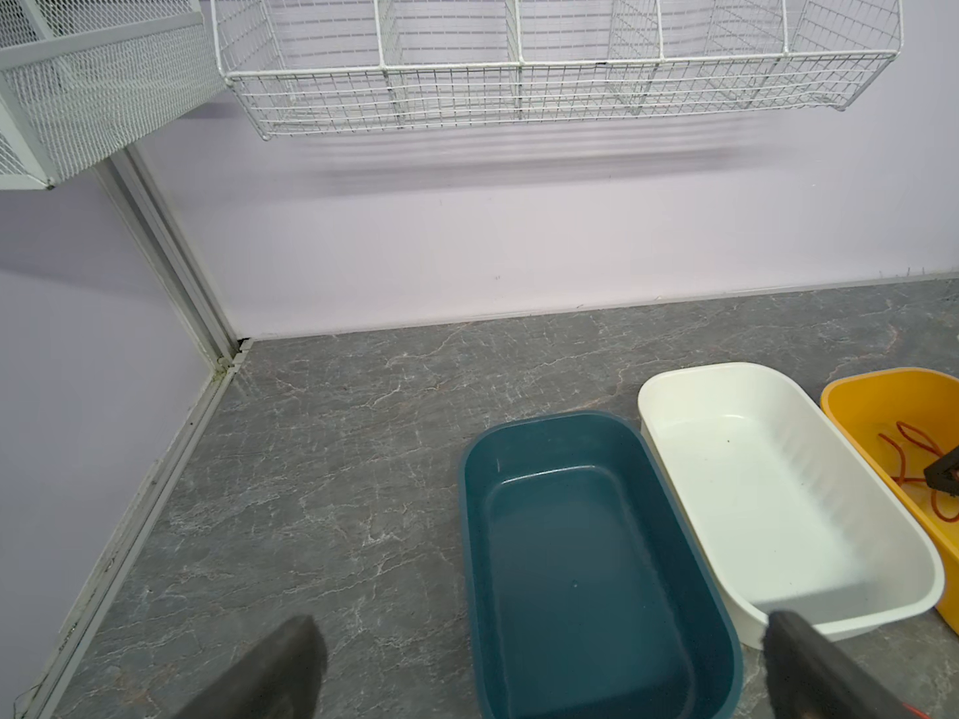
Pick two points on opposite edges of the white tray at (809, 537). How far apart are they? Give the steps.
Actual size ≈ 24.9 cm
Edge pixels: (731, 363), (856, 634)
Size in the image = √((856 - 731)² + (634 - 363)²) = 298 px
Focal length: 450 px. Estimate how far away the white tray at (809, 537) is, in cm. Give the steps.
Distance from the camera = focal length × actual size / size in the image = 450 × 24.9 / 298 = 37.6 cm
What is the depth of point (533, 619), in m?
0.35
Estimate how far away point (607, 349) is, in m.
0.59
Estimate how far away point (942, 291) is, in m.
0.68
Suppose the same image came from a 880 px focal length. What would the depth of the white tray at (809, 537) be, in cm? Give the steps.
Distance from the camera = focal length × actual size / size in the image = 880 × 24.9 / 298 = 73.5 cm
